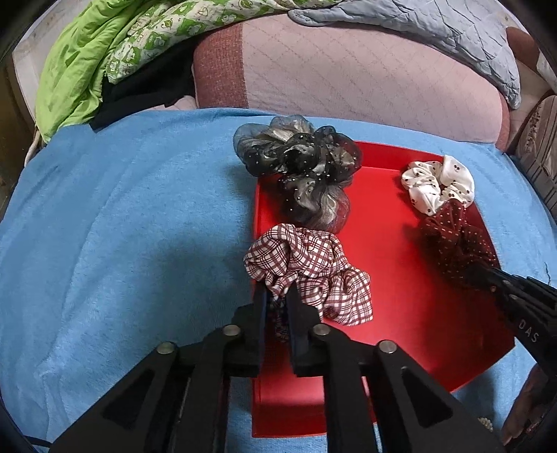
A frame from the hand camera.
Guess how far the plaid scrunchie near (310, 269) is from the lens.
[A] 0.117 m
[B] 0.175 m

[A]

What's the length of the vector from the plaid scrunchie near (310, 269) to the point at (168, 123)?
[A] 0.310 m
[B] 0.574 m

[A]

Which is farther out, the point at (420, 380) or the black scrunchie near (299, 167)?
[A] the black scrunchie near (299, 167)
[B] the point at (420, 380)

[A]

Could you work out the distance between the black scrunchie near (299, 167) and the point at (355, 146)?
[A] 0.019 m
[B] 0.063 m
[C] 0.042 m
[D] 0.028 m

[B]

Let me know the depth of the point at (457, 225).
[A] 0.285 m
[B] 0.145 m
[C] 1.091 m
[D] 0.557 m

[B]

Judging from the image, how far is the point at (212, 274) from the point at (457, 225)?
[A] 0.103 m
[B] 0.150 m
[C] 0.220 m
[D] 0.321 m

[C]

